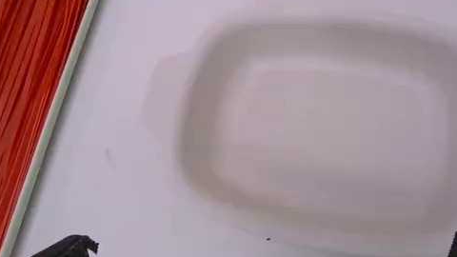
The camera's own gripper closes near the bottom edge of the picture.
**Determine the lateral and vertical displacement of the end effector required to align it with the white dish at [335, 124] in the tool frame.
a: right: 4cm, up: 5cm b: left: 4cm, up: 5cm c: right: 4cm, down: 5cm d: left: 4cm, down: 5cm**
c

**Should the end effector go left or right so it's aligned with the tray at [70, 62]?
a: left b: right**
a

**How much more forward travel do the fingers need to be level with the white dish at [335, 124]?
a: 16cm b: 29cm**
a

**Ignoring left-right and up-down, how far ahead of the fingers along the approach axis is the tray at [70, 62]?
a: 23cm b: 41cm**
a

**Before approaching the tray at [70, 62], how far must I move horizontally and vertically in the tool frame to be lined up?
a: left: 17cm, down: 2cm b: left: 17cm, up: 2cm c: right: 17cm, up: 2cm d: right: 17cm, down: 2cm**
a

